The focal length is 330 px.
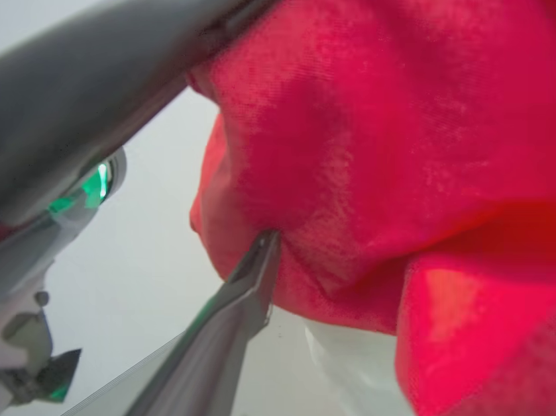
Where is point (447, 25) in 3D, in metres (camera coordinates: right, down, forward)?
(0.036, -0.039, 0.064)

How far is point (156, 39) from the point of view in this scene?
7.4 centimetres

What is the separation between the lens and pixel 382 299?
99 millimetres

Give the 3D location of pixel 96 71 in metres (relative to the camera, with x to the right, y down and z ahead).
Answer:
(-0.036, -0.028, 0.072)

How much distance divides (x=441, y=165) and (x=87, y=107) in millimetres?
79

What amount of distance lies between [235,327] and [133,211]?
0.66m

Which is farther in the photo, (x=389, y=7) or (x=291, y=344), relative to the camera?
(x=291, y=344)

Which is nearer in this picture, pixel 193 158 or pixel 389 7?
pixel 389 7

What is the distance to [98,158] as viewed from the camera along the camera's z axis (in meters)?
0.08

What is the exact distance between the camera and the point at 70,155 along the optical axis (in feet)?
0.25

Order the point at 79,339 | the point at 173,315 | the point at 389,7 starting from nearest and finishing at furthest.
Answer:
the point at 389,7
the point at 79,339
the point at 173,315

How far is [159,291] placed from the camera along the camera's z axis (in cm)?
75.8

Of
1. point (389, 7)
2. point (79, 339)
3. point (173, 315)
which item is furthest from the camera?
point (173, 315)

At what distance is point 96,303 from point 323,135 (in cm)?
73.3

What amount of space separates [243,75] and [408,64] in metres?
0.04

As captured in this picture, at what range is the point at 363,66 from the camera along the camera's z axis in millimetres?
75

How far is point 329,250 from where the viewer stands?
0.316 ft

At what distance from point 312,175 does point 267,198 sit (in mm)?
16

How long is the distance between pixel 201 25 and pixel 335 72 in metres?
0.03

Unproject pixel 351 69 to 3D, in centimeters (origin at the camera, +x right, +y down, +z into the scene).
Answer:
(1.7, -3.3, 7.6)

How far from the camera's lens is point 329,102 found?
80 millimetres

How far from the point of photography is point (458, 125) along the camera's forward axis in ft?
0.23

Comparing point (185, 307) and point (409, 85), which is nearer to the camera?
point (409, 85)
